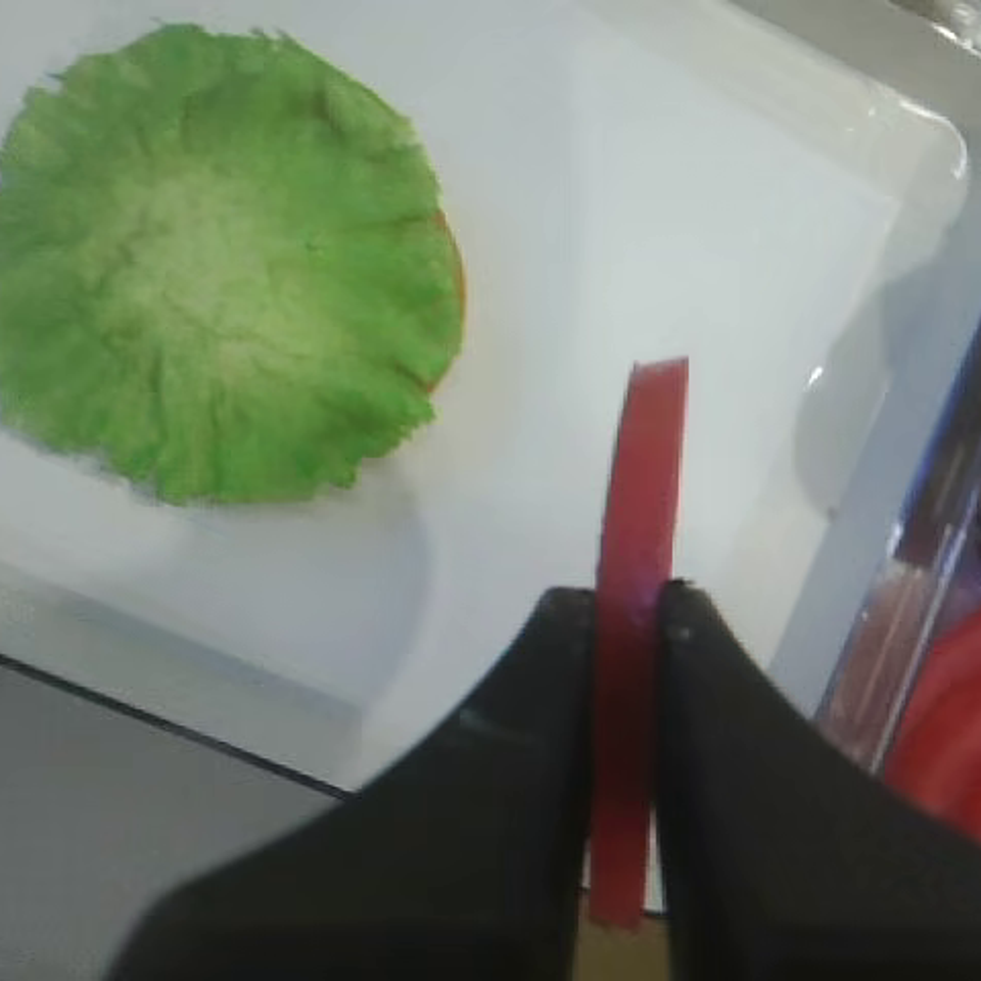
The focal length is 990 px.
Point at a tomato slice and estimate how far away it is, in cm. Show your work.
Location: (634, 567)
Endpoints: (605, 923), (651, 365)
Size in the image = sqrt((651 - 605)**2 + (923 - 365)**2) = 560 px
Actual size ~ 7.0 cm
Depth = focal length * actual size / size in the image = 990 * 7.0 / 560 = 12.4 cm
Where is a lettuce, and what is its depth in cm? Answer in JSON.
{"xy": [217, 285], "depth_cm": 25.2}
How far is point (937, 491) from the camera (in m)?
0.271
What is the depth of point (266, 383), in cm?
25.4
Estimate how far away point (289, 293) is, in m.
0.255
